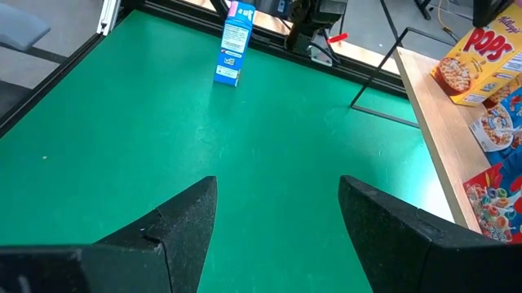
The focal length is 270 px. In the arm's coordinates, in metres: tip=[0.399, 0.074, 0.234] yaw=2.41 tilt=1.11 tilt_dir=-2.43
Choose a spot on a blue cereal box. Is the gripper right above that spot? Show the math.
Blue cereal box: pixel (497, 127)
Going straight down, the gripper lands: below the picture
Error right in the picture ≈ 0.301 m
Error up in the picture ≈ 0.167 m
Picture right, in the arm's axes = (cos(yaw), sin(yaw)) = (cos(2.41), sin(2.41)) = (-0.744, 0.668)
Picture up, in the arm's axes = (-sin(yaw), cos(yaw)) = (-0.668, -0.744)
Move = error right × picture right + error up × picture up = 0.301 × (-0.744, 0.668) + 0.167 × (-0.668, -0.744) = (-0.336, 0.077) m
Target = tip + move = (0.399, 0.074) + (-0.336, 0.077) = (0.063, 0.151) m
Length of the move = √((-0.336)² + 0.077²) = 0.345 m
Lined up (within 0.02 m)? 0.345 ≥ 0.02, so no
